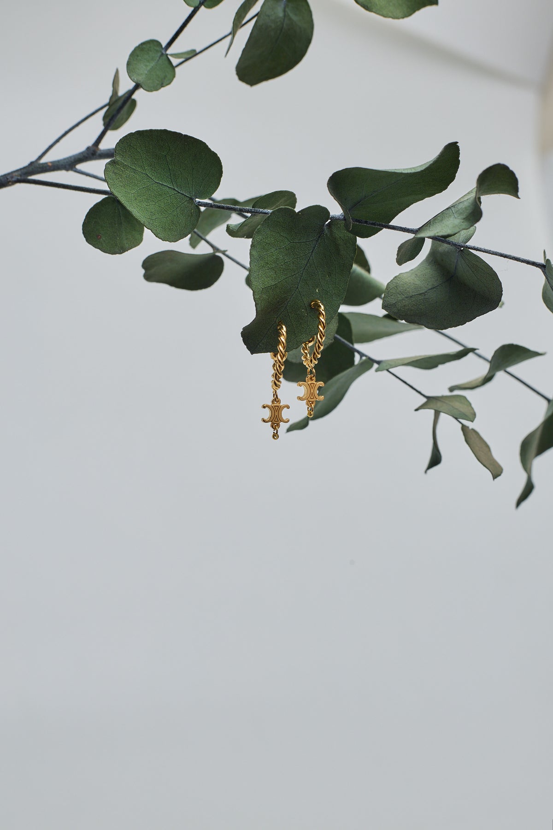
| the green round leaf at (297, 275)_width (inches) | 1.1 |
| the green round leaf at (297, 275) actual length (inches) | 1.8 |
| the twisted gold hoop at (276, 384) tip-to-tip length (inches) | 1.5 |
